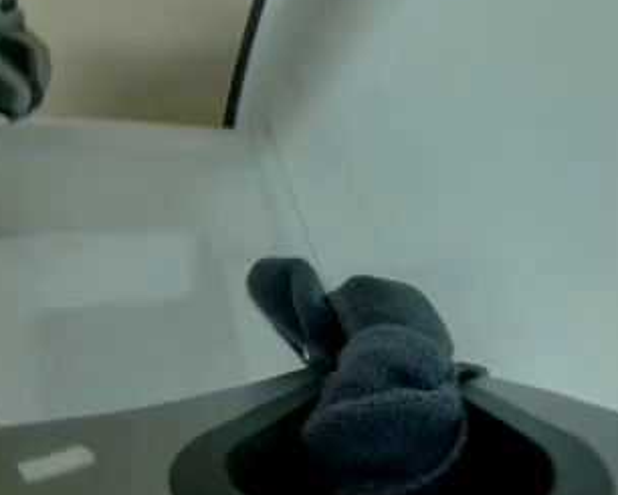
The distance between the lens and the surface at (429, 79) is 0.236 m.
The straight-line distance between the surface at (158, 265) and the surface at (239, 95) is 0.507 m.
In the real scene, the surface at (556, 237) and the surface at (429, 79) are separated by 0.180 m, point to point.
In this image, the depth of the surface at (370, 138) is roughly 0.320 m.
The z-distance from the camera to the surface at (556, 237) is 0.148 m.
